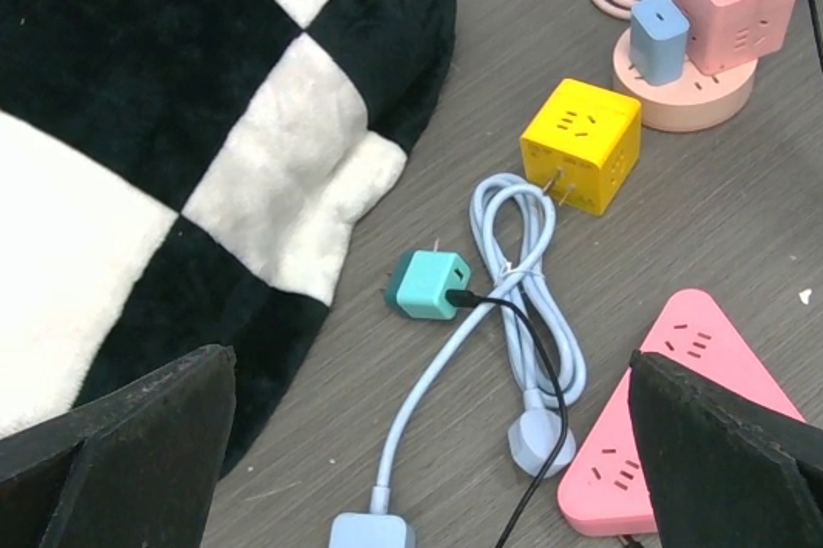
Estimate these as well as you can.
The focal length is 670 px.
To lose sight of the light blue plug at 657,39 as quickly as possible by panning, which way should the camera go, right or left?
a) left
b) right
a)

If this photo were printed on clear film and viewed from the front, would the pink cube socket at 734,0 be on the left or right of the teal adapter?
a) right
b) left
a)

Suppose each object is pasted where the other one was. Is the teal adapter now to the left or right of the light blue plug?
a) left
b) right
b)

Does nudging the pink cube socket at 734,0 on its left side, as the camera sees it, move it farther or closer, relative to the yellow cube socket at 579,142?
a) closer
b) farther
b)

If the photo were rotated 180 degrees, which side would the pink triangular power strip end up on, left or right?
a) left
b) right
a)

